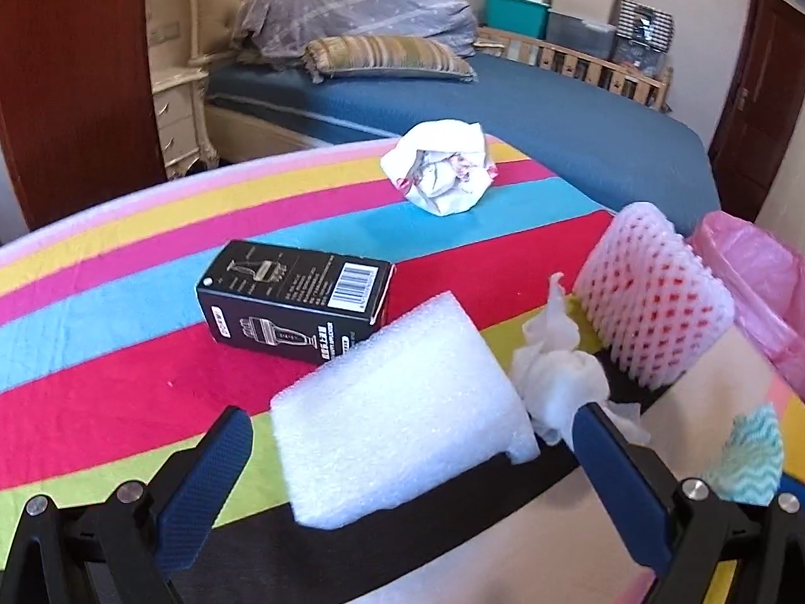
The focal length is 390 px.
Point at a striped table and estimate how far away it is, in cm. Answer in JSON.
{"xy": [98, 390], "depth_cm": 14.9}
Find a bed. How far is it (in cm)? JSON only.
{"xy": [541, 137], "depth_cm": 84.3}
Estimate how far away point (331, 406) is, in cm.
12.9
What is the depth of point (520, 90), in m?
1.259
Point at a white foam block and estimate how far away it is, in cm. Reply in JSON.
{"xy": [402, 422], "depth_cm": 11.8}
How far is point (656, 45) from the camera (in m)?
2.050
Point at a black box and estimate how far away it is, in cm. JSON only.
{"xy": [294, 302], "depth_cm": 15.6}
